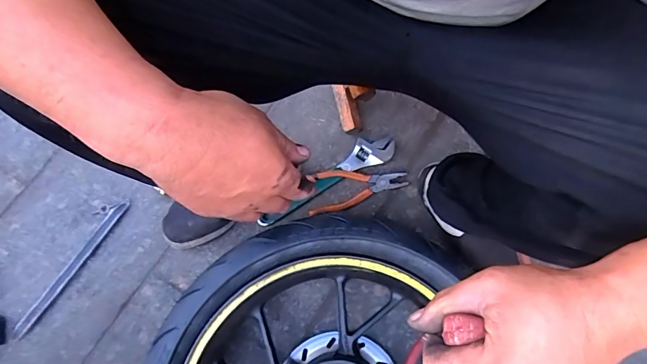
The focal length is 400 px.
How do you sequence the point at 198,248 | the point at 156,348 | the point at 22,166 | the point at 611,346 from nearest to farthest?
the point at 611,346 < the point at 156,348 < the point at 198,248 < the point at 22,166

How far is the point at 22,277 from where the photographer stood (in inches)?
30.92

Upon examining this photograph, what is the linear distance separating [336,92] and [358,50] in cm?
41.5

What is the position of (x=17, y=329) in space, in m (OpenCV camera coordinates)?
(-0.533, 0.260, 0.748)

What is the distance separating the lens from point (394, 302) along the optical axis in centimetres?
64.0

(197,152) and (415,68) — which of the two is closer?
(197,152)

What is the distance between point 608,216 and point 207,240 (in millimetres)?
626

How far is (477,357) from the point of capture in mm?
239

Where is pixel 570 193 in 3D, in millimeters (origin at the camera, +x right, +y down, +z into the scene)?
(233, 11, 359)

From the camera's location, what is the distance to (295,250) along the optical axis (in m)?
0.616

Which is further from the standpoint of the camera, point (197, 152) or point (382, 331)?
point (382, 331)

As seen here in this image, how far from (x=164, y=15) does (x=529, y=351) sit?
0.356 metres

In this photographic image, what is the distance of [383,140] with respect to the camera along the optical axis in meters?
0.780

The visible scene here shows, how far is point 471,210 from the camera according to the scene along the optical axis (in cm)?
57.6

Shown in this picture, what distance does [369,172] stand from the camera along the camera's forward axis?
2.540 feet

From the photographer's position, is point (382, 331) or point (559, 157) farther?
point (382, 331)

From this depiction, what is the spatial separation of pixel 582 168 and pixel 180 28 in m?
0.369

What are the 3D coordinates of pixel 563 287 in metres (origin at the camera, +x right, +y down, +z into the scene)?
(0.151, 0.066, 0.240)

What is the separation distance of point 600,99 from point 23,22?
402 millimetres

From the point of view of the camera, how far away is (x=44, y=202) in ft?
2.693

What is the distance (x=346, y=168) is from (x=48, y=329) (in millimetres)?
603

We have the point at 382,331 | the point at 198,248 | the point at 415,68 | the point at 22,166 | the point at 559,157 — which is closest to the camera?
the point at 559,157

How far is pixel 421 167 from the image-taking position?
0.776m
